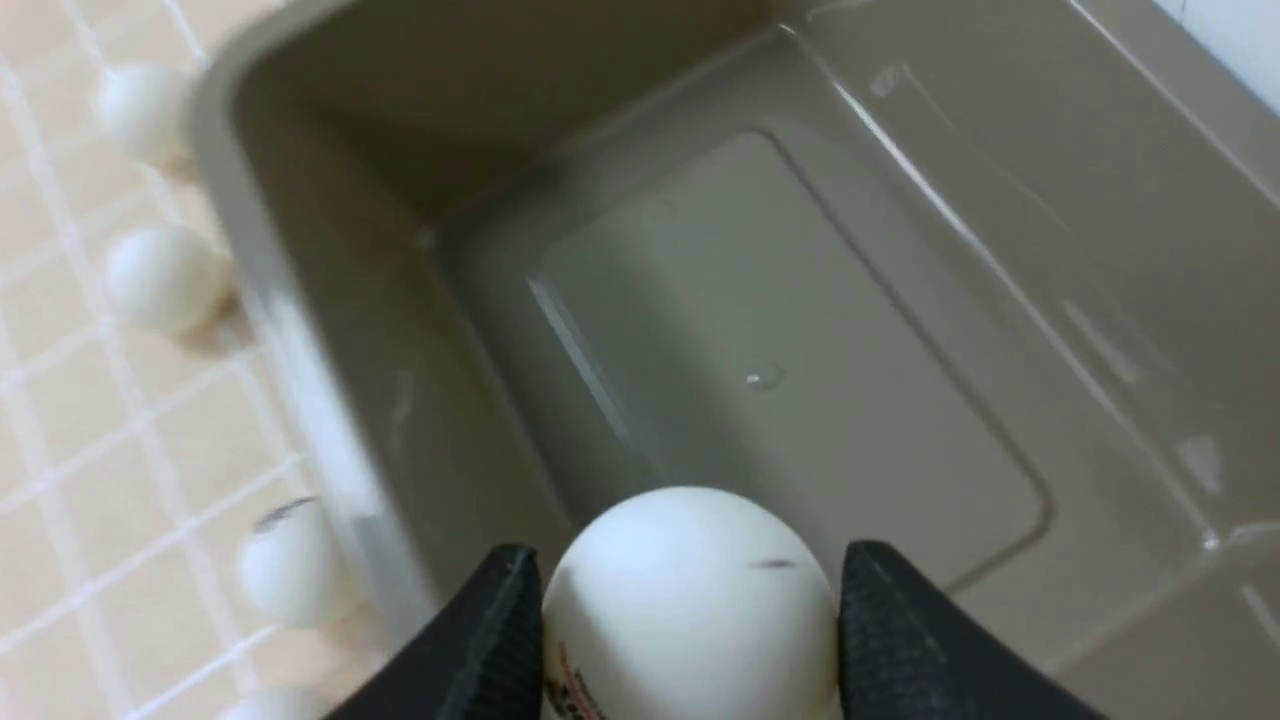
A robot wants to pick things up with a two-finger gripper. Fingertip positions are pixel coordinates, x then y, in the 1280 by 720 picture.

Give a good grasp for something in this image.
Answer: [[109, 310], [249, 279]]

